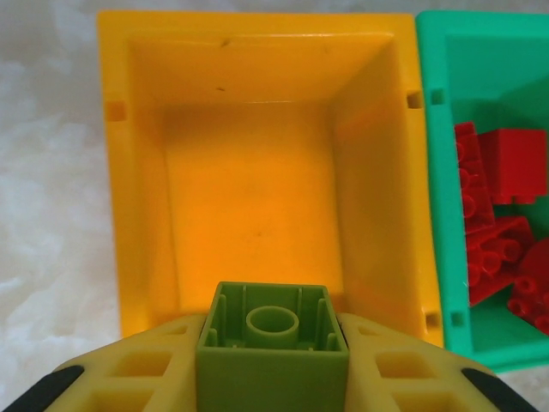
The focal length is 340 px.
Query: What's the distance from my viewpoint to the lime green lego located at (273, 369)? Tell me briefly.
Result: In camera coordinates, the lime green lego located at (273, 369) has a depth of 7.1cm.
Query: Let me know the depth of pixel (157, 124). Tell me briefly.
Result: Pixel (157, 124) sits 16.8cm from the camera.
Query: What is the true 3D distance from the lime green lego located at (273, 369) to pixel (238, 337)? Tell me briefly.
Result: Pixel (238, 337) lies at a distance from the lime green lego located at (273, 369) of about 2.6cm.
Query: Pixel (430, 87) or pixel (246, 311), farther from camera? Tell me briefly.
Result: As for pixel (430, 87) and pixel (246, 311), the farther away is pixel (430, 87).
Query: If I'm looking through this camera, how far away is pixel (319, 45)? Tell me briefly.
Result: Relative to the camera, pixel (319, 45) sits at a depth of 13.2cm.
